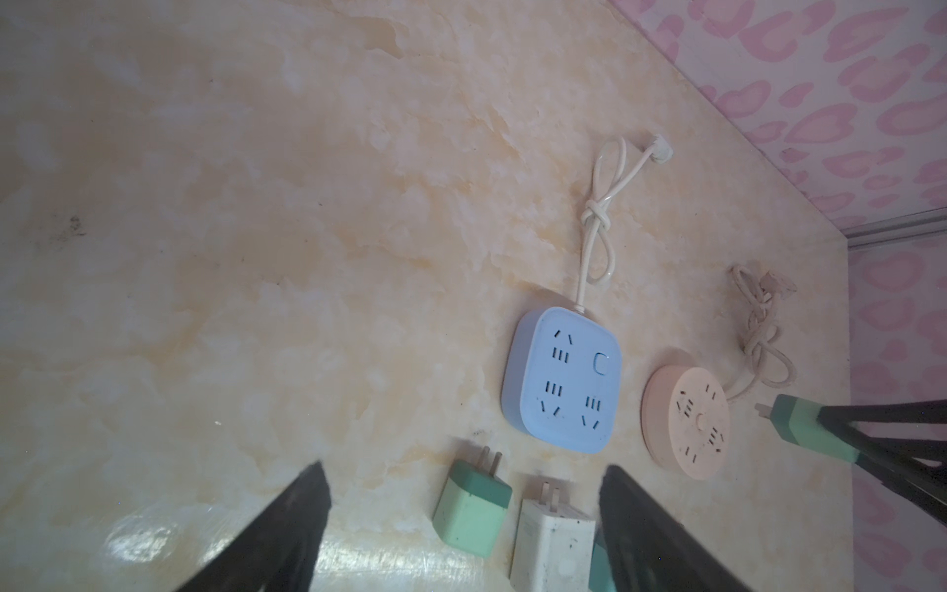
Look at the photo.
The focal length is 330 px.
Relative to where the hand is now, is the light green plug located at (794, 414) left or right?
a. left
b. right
b.
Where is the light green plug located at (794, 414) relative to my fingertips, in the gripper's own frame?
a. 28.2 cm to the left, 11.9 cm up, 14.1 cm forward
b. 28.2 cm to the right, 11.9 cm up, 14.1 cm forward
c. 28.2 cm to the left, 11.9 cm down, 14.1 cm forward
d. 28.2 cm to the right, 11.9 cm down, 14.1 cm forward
d.
